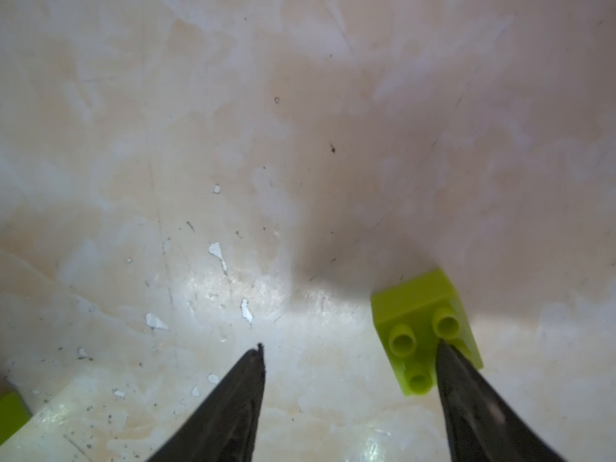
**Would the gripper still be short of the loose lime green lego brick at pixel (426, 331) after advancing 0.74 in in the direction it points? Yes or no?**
no

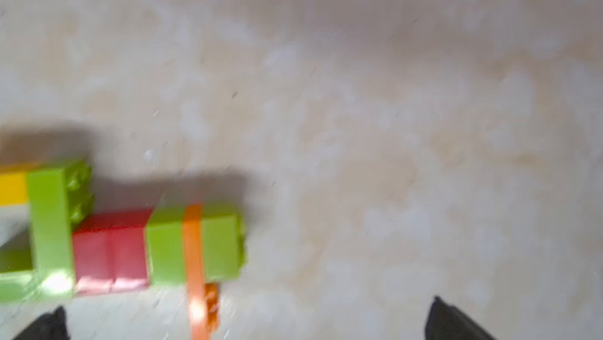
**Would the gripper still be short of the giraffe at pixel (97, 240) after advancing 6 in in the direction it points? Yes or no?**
no

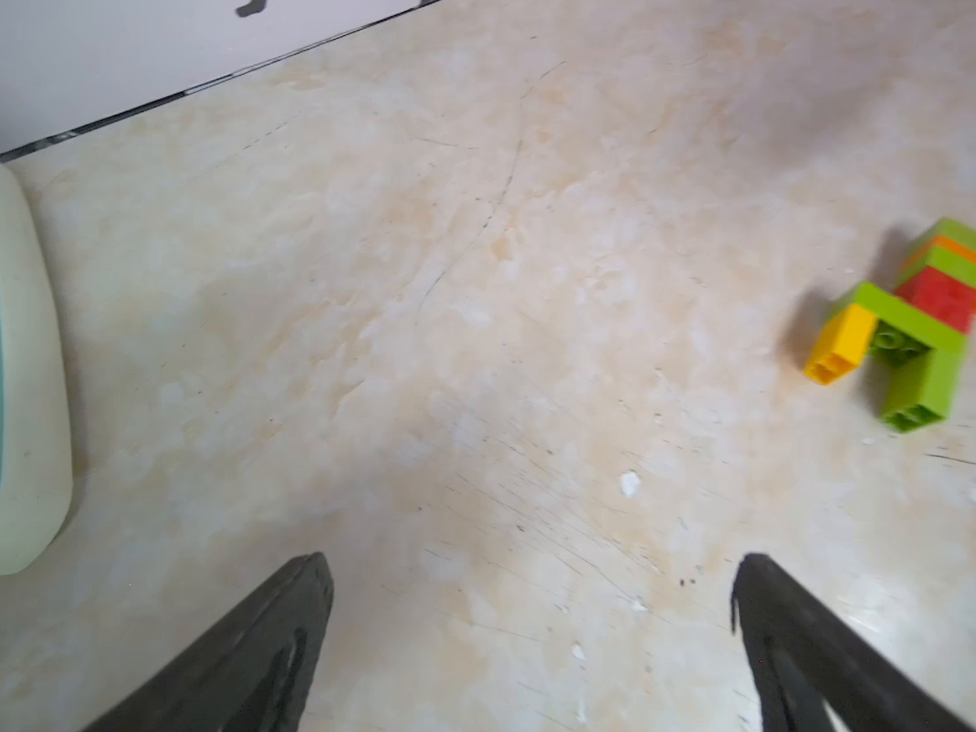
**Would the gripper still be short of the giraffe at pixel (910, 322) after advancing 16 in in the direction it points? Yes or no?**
no

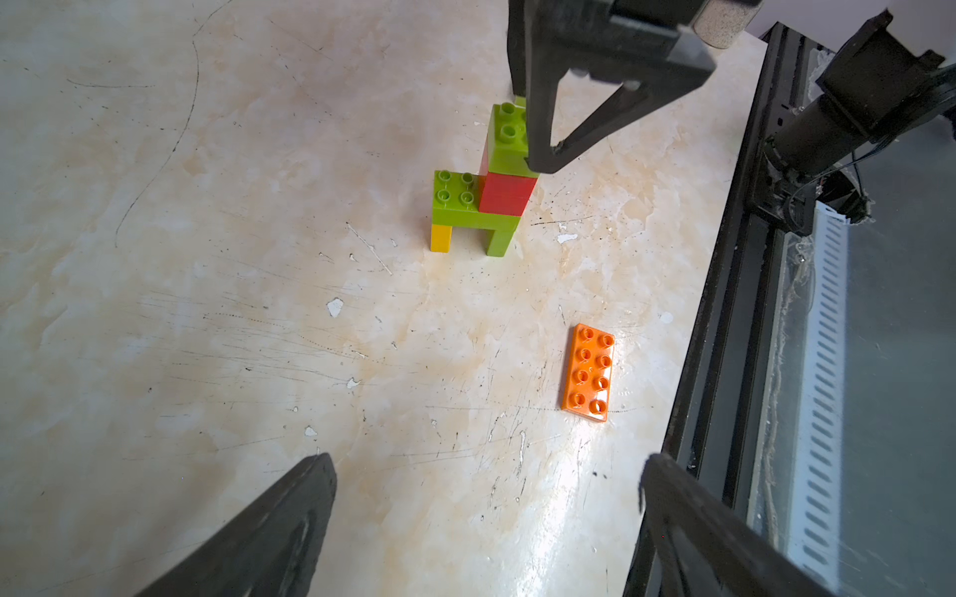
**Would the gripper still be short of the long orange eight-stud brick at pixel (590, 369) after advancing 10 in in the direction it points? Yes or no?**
no

